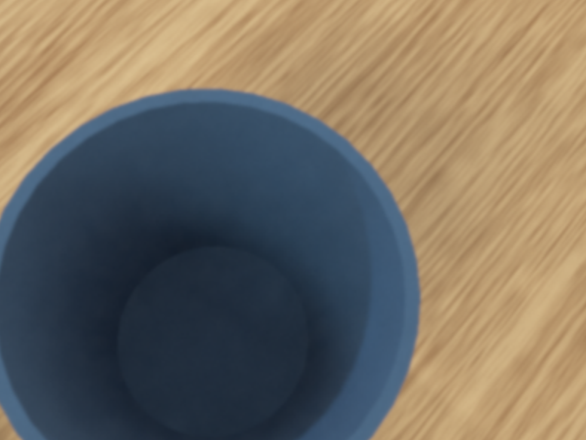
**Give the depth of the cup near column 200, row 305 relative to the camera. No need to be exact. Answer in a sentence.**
The cup near column 200, row 305 sits about 237 millimeters away.

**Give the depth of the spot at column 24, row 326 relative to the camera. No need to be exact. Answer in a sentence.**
The spot at column 24, row 326 sits about 171 millimeters away.

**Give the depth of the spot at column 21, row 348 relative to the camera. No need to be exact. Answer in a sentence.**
The spot at column 21, row 348 sits about 167 millimeters away.

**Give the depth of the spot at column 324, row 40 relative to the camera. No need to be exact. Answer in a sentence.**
The spot at column 324, row 40 sits about 265 millimeters away.

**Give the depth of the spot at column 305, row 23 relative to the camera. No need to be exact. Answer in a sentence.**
The spot at column 305, row 23 sits about 266 millimeters away.

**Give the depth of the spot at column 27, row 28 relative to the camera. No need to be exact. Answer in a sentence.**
The spot at column 27, row 28 sits about 259 millimeters away.

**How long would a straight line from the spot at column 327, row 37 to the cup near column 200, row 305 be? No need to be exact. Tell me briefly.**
93 millimeters or so.

